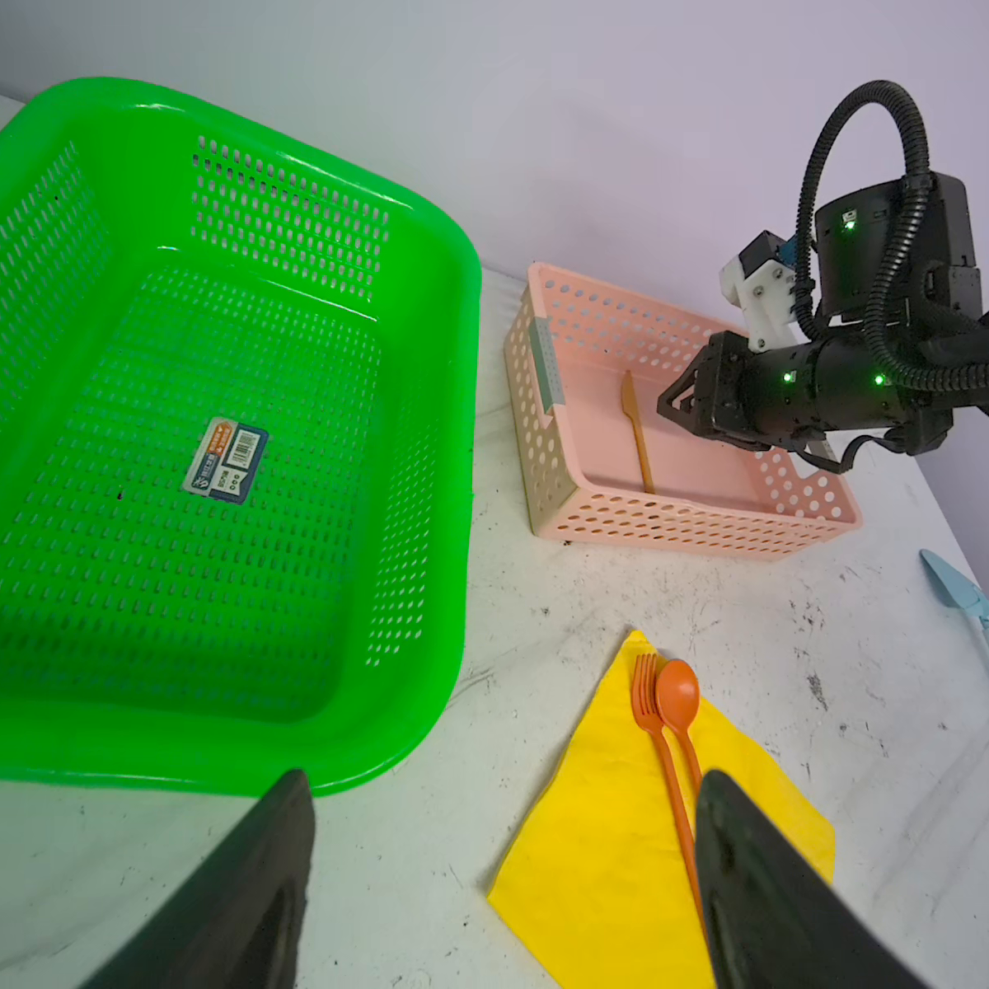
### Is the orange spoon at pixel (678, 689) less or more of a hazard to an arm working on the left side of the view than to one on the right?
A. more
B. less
B.

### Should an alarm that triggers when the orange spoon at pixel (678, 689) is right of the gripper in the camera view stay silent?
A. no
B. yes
A.

